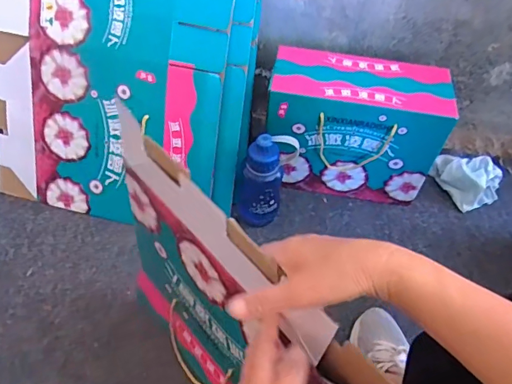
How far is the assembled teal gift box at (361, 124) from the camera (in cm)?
91.8
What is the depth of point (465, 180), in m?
0.990
